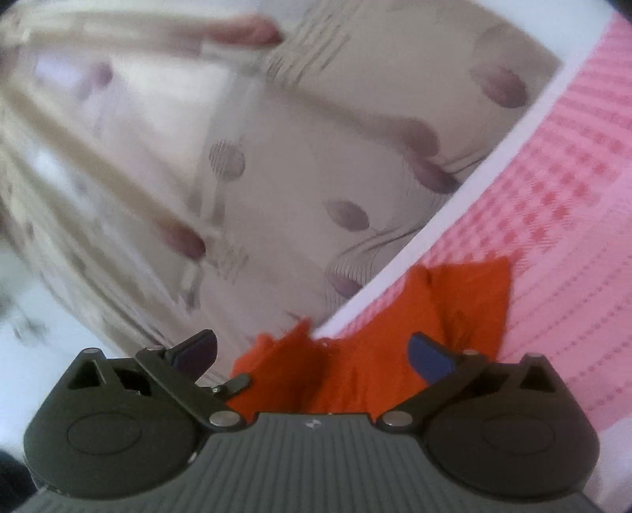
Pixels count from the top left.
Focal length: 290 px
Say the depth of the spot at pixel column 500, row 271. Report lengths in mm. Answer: Looks like 191 mm.
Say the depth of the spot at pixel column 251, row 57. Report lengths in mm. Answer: Looks like 343 mm.
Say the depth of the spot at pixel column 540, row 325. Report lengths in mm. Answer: Looks like 130 mm.
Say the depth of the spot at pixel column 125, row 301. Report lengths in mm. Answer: Looks like 827 mm.
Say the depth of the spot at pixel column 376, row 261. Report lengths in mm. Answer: Looks like 506 mm.
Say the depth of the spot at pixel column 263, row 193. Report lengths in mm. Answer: Looks like 500 mm.
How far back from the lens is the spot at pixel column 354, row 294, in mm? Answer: The camera is 567 mm from the spot at pixel column 354, row 294.
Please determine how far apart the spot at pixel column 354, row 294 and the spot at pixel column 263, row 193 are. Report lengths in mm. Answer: The distance is about 257 mm.
